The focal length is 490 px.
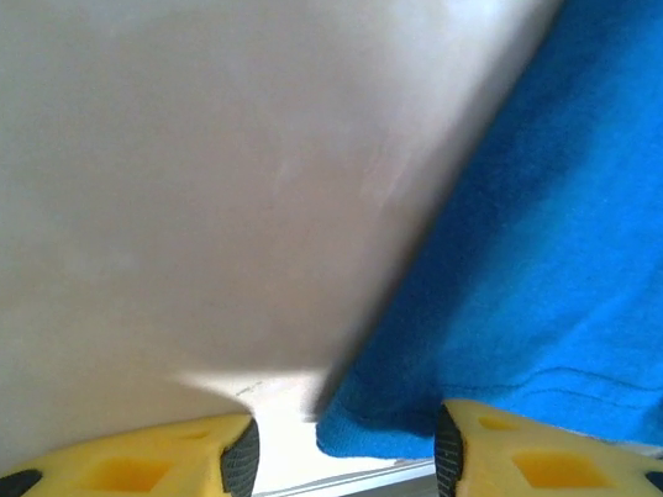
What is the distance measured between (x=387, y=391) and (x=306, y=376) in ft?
0.048

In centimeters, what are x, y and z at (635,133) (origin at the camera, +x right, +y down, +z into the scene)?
(4.9, -1.8, 7.7)

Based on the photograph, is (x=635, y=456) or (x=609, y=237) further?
(x=609, y=237)

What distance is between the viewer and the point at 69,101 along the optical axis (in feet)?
0.153

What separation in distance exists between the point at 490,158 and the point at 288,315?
4.0cm

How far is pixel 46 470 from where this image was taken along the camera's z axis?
0.211 feet

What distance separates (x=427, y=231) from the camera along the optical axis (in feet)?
0.257

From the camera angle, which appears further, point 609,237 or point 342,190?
point 609,237

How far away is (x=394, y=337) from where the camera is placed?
0.084 meters

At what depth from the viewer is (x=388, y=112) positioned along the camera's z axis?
6.4cm

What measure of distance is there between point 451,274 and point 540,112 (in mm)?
28

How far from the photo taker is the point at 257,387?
8.4 cm

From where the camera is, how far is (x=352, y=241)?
0.243ft

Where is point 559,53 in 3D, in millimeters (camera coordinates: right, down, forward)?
(32, -28, 67)

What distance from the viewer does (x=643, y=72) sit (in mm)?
67

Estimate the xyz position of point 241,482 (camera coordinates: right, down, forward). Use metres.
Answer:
(-0.016, 0.041, 0.085)

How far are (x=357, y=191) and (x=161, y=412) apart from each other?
0.046 meters

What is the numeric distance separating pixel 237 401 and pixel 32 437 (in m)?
0.030

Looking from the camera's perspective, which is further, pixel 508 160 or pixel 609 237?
pixel 609 237

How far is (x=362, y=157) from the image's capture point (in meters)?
0.066

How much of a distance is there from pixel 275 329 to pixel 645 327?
0.102 metres
